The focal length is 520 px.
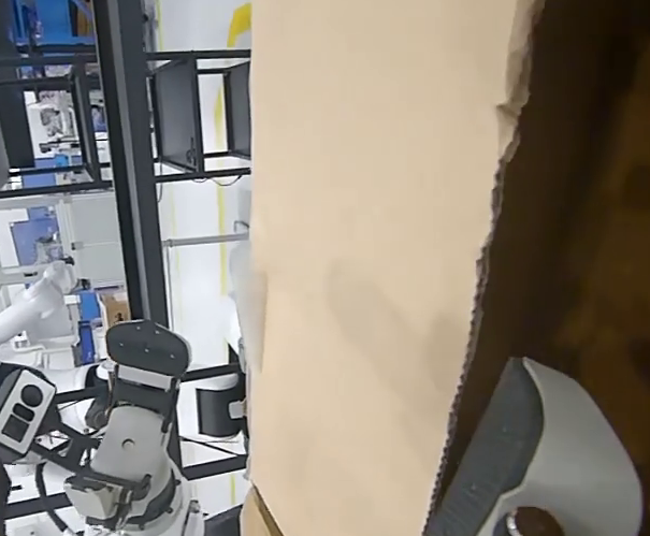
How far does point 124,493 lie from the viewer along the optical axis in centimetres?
32.8

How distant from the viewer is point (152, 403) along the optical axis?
13.51 inches

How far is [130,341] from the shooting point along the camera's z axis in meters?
0.34

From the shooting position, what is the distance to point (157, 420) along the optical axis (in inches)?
13.36

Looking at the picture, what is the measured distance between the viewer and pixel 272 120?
0.18 metres

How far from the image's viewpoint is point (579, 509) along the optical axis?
7.5cm

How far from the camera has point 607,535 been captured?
74 mm
